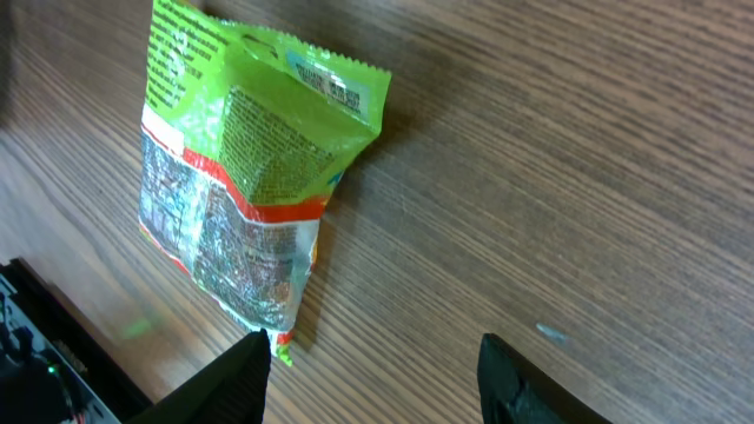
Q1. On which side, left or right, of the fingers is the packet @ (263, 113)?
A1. left

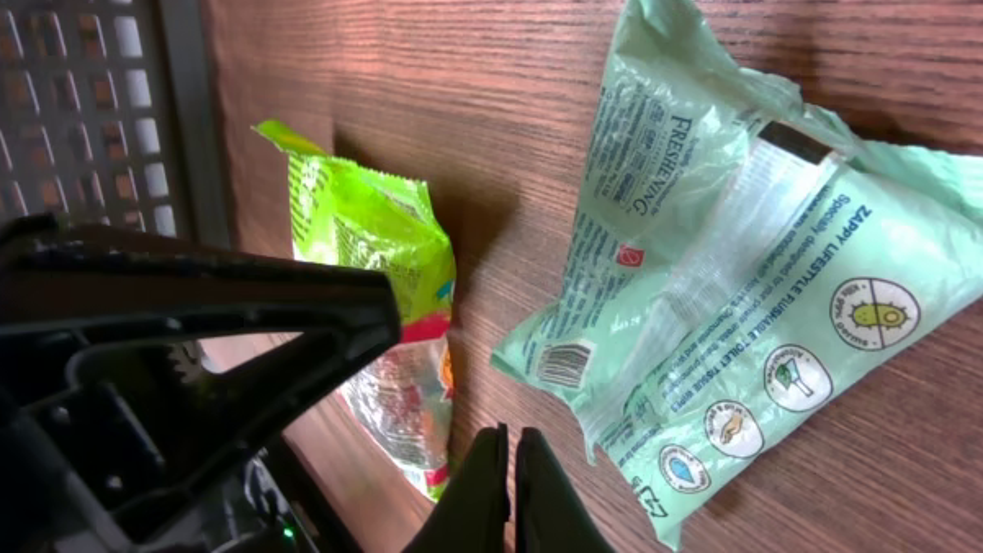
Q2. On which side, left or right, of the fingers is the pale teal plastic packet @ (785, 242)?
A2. right

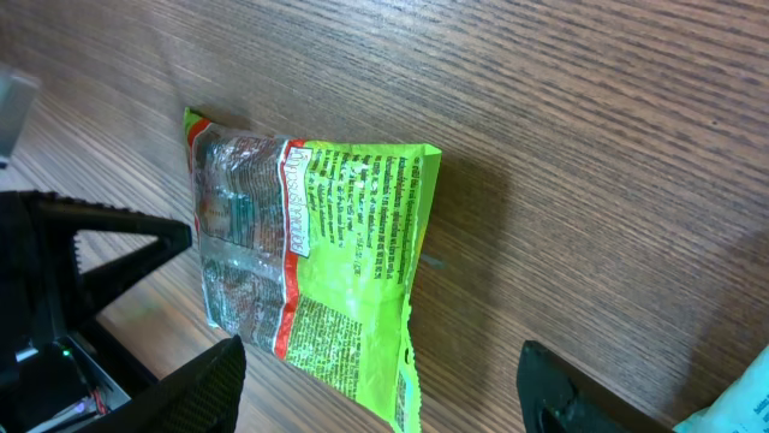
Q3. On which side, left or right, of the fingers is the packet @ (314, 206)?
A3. left

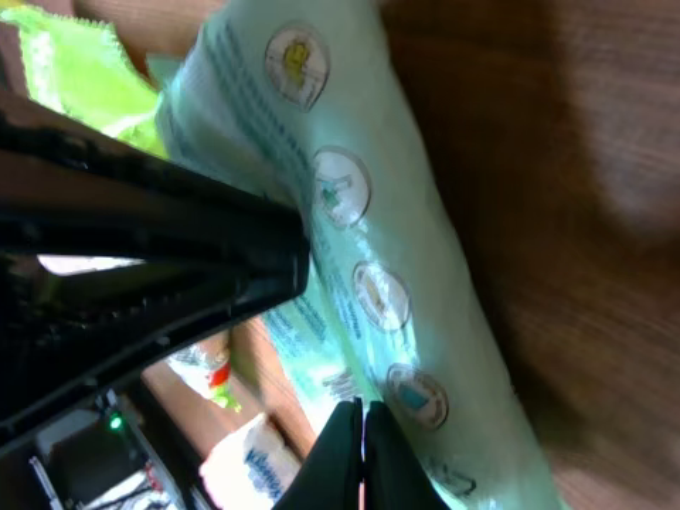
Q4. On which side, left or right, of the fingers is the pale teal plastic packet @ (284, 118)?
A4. left

